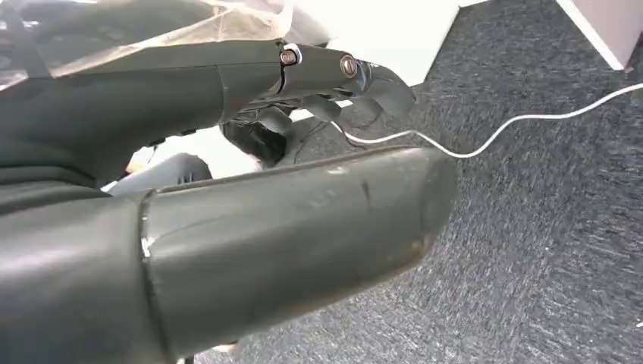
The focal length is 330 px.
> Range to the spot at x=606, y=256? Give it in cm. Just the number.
50.0
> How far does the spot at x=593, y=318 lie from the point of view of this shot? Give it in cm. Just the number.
47.9
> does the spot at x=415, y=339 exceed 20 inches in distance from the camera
yes
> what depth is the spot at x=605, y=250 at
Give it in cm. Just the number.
50.5
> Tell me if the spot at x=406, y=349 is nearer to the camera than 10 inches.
no
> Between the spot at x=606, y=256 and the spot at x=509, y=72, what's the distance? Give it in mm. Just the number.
474
